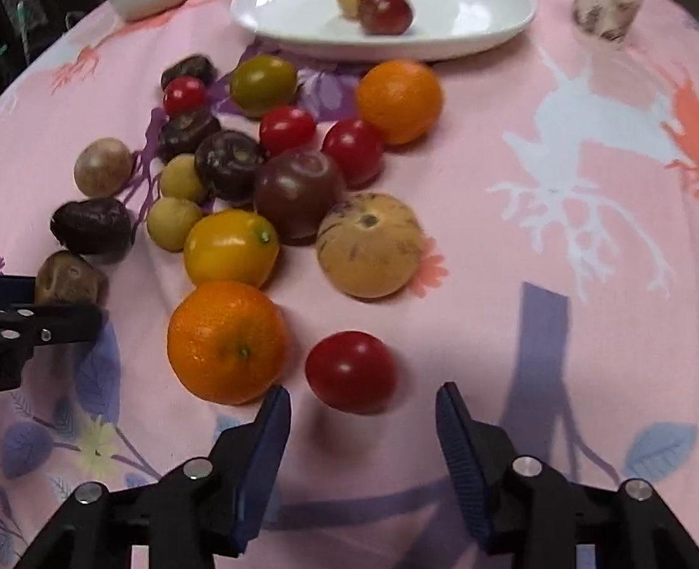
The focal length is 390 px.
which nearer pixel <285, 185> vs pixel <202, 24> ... pixel <285, 185>
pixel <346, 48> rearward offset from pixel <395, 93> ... 3.7 cm
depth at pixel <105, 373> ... 15.8 cm
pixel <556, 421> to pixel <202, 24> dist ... 42.7 cm
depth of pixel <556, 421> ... 13.2 cm
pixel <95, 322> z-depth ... 15.9 cm
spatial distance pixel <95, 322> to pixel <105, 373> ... 2.5 cm
